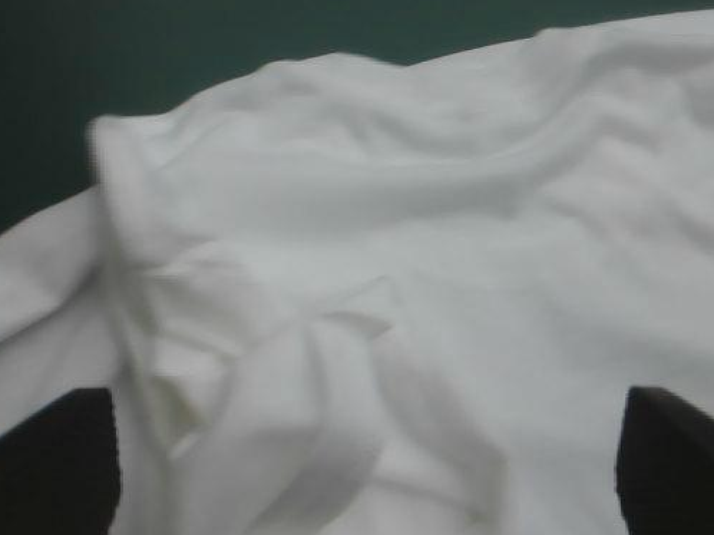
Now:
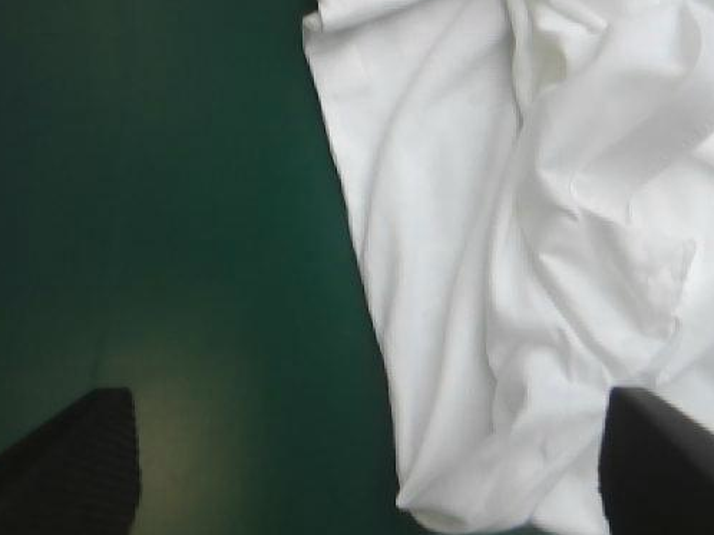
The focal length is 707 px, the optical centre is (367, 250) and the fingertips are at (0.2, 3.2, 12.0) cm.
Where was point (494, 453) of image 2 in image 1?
out of view
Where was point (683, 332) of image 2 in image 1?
out of view
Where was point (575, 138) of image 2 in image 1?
[219, 513]
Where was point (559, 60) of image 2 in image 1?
[188, 406]
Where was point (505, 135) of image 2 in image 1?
[150, 485]
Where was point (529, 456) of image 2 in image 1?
out of view
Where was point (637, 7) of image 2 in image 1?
[265, 327]
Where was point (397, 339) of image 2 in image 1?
out of view
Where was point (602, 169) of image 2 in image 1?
out of view
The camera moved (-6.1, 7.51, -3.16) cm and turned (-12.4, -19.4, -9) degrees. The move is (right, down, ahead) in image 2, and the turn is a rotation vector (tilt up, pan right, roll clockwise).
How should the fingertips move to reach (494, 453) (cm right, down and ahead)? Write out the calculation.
In image 1: out of view, so can't triangulate
Depth ≈ 25.7 cm
Right of the camera = (x − centre x) × depth ÷ focal length = (494 − 367) × 25.7 ÷ 707 = 4.6 cm
Down from the camera = (y − centre y) × depth ÷ focal length = (453 − 250) × 25.7 ÷ 707 = 7.4 cm
From the fingertips = (right, down, depth) − fingertips = (4.6, 7.4, 25.7) − (0.2, 3.2, 12.0) = (4.4, 4.2, 13.7) cm
Between the fingers? no
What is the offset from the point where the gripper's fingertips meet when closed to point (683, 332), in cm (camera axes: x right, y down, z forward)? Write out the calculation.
In image 1: out of view, so can't triangulate
Depth ≈ 29.2 cm
Right of the camera ≈ 12.9 cm
Down from the camera ≈ 3.4 cm
From the fingertips = (right, down, depth) − fingertips = (12.9, 3.4, 29.2) − (0.2, 3.2, 12.0) = (12.7, 0.2, 17.2) cm
Between the fingers? no
